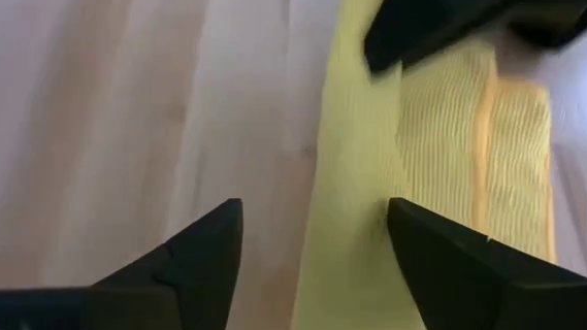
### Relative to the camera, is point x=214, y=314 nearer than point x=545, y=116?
yes

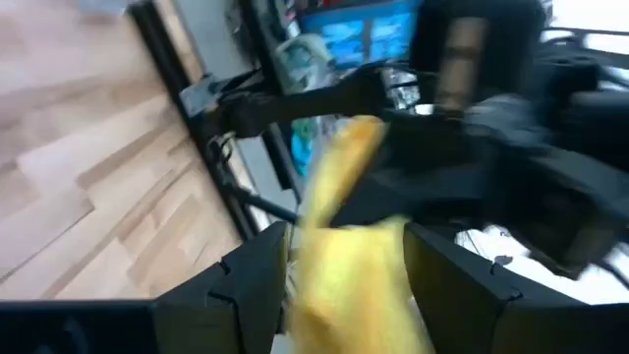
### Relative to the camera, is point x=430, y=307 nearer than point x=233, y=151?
yes

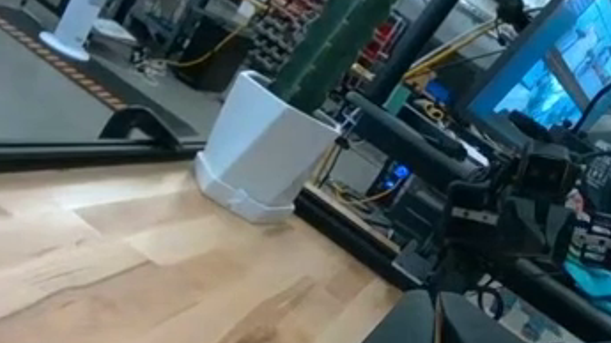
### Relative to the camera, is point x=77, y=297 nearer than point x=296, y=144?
yes

